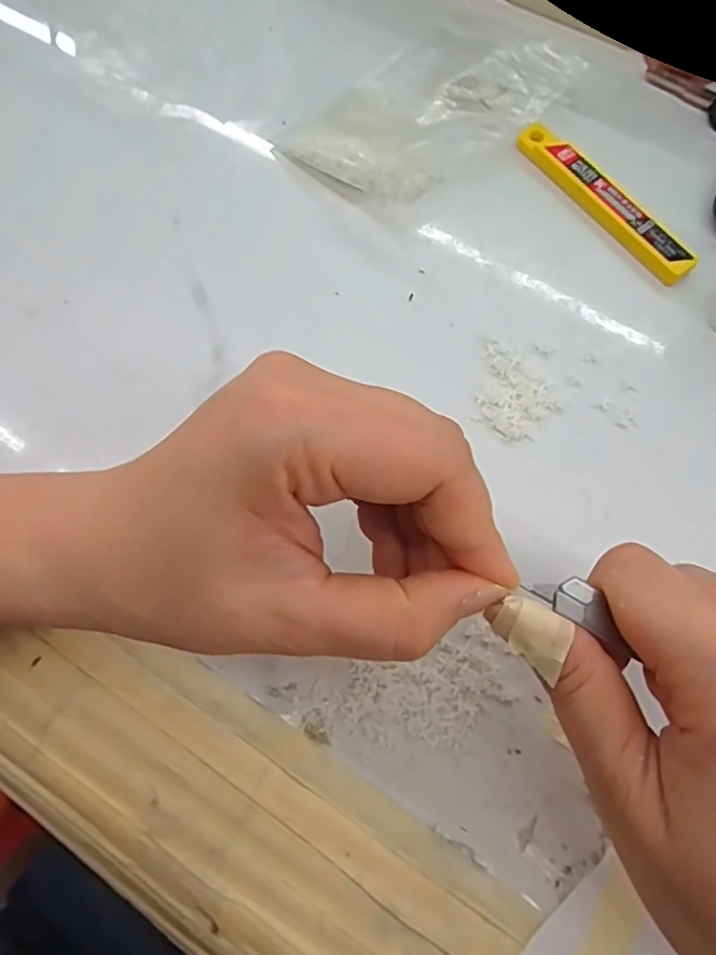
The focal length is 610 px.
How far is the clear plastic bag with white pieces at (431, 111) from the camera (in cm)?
29.7
